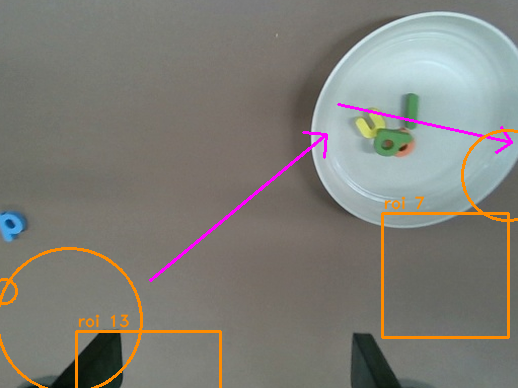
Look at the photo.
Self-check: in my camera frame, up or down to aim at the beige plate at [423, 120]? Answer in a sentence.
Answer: It's up.
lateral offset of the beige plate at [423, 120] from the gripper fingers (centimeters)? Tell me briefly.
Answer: Maybe 16.3 cm to the right.
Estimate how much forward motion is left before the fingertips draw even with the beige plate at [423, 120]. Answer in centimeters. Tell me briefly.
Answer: 21.9 cm more.
